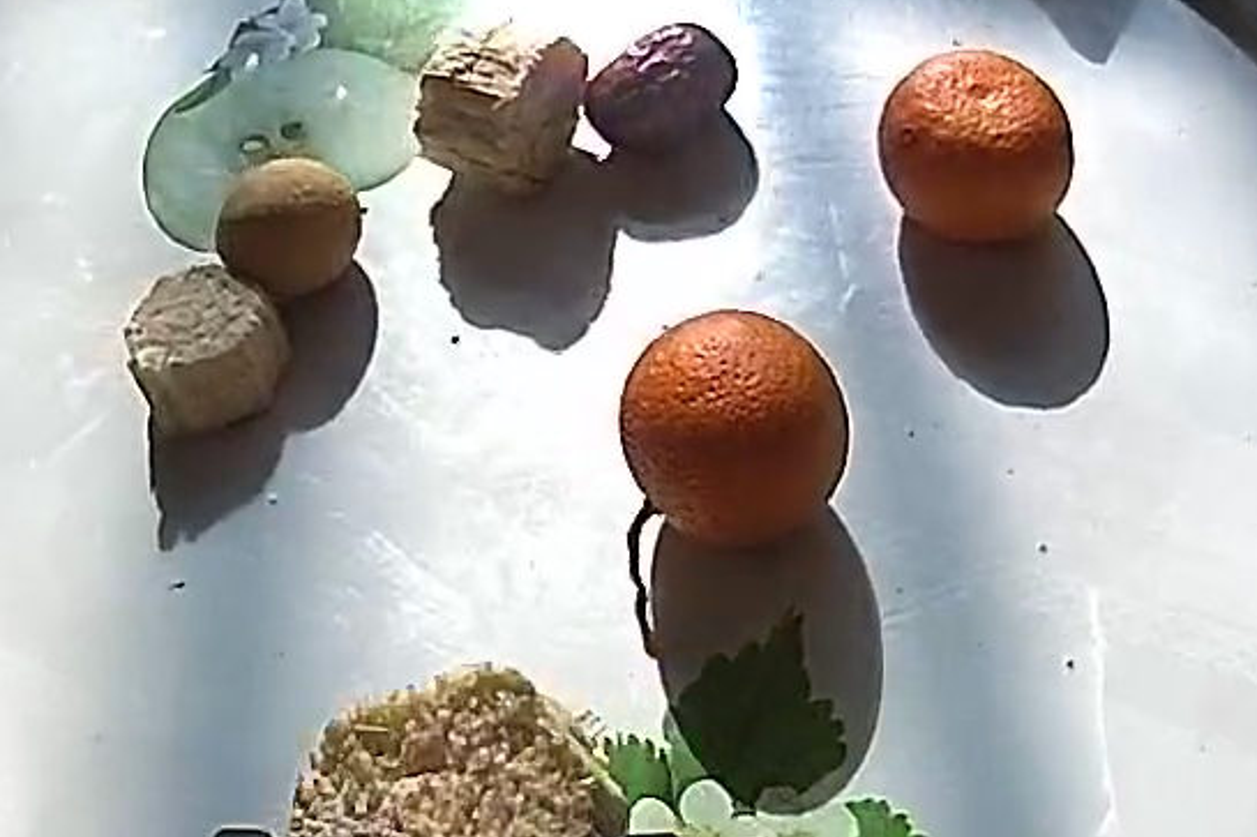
Question: A time-of-flight sensor at the camera times light round trips. Which gives the longer round trip: the small tan fruit @ (296, 220) or the beige chunk @ (450, 812)?
A) the small tan fruit
B) the beige chunk
Answer: A) the small tan fruit

Question: If a cursor that belongs on the beige chunk @ (450, 812) sat on the tangerine @ (976, 134) instead, which way would it be off, left or right?
A) right
B) left
Answer: A) right

Question: Rebuilding this photo as paper cutout layers, should the pale rough chunk @ (501, 93) be placed in front of the beige chunk @ (450, 812)?
A) no
B) yes
Answer: A) no

Question: Of the two ends of the x-interval covering the pale rough chunk @ (501, 93) and the small tan fruit @ (296, 220), which, right or left, is set by the small tan fruit @ (296, 220)?
A) left
B) right
Answer: A) left

Question: From the camera's view, which of right or left makes the statement 'the tangerine @ (976, 134) lies to the ___ of the beige chunk @ (450, 812)' true?
A) left
B) right
Answer: B) right

Question: From which side of the photo should a sideways-moving cover start so that the pale rough chunk @ (501, 93) stays visible longer than the small tan fruit @ (296, 220), left or right?
A) right
B) left
Answer: B) left

